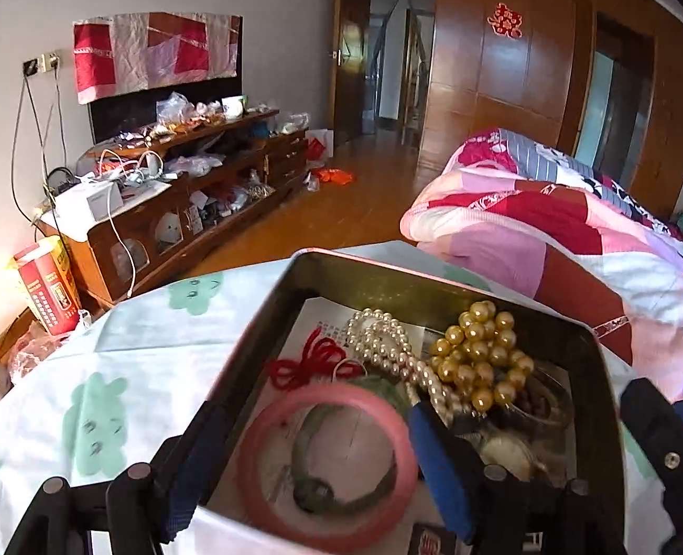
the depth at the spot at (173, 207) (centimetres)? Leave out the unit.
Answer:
105.8
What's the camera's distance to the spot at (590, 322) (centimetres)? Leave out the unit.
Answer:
33.5
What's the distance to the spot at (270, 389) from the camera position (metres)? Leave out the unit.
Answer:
0.153
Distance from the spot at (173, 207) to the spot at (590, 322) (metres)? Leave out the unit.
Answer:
1.230
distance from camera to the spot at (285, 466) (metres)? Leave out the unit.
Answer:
0.128
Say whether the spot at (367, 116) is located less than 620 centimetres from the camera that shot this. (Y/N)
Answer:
Y
